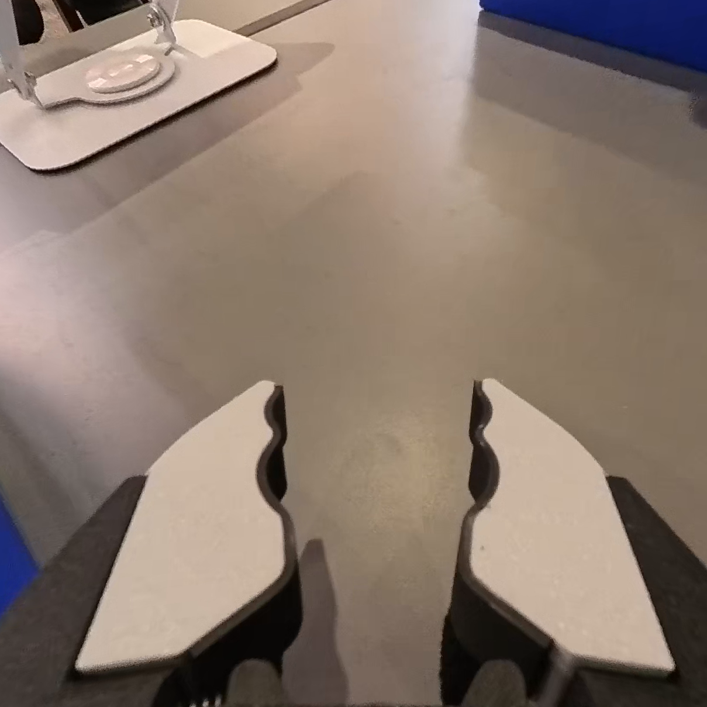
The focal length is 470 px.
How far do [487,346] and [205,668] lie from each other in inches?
7.27

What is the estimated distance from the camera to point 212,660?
5.9 cm

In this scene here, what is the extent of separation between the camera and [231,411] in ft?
0.365

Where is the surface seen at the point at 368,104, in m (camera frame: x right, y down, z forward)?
(0.013, -0.180, 0.381)

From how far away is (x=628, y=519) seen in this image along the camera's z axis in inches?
2.96

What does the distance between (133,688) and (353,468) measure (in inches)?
5.35

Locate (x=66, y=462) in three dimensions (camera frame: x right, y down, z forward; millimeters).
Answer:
(-125, 50, 210)

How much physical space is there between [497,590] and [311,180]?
30.2 centimetres

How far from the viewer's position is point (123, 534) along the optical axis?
77 millimetres

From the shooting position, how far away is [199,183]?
1.124ft

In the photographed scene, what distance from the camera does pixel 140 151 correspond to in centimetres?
38.2

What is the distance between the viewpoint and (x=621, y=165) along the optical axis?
29.2 centimetres

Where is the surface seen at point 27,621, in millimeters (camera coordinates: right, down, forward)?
(-45, 37, 63)

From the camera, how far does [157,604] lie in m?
0.065

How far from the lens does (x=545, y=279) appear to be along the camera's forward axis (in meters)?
0.240
